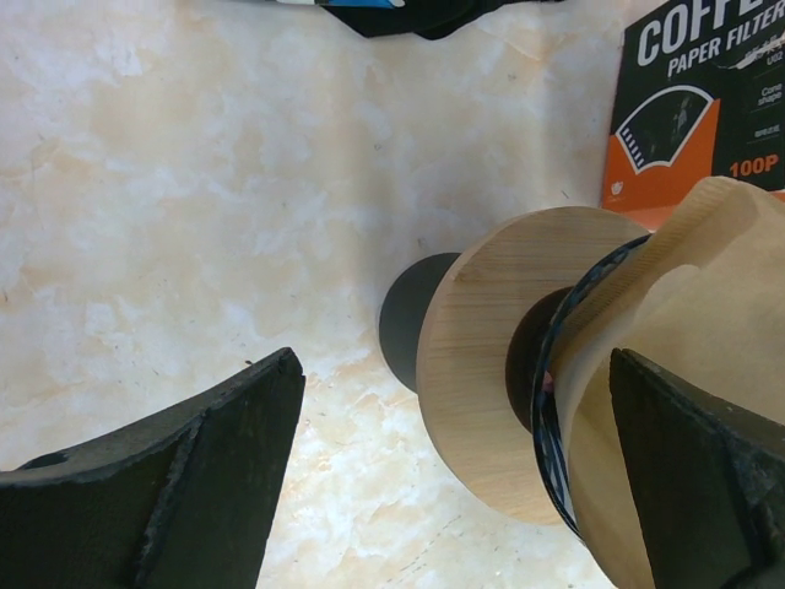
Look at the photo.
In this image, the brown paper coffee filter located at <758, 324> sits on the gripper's right.
